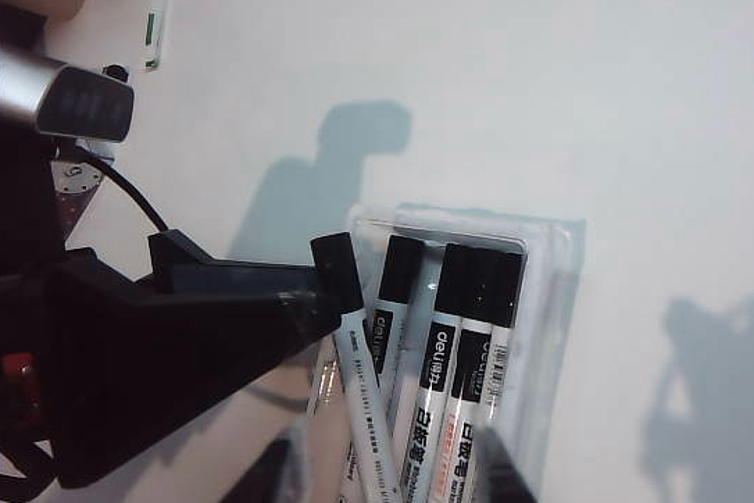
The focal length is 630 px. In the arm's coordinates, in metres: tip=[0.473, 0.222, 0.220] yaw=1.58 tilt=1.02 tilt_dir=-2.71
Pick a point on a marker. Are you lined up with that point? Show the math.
Marker: pixel (333, 252)
Going straight down, the gripper lands at: (689, 433)
Error right in the image ~ -0.110 m
Error up in the image ~ 0.064 m
Image right, in the arm's axes = (cos(yaw), sin(yaw)) = (cos(1.58), sin(1.58)) = (-0.009, 1.000)
Image up, in the arm's axes = (-sin(yaw), cos(yaw)) = (-1.000, -0.009)
Move = error right * image right + error up * image up = -0.110 * (-0.009, 1.000) + 0.064 * (-1.000, -0.009) = (-0.063, -0.111) m
New position = tip + move = (0.473, 0.222) + (-0.063, -0.111) = (0.410, 0.111) m
Length of the move = sqrt((-0.063)**2 + (-0.111)**2) = 0.128 m
Lined up (within 0.02 m)? 0.128 >= 0.02, so no
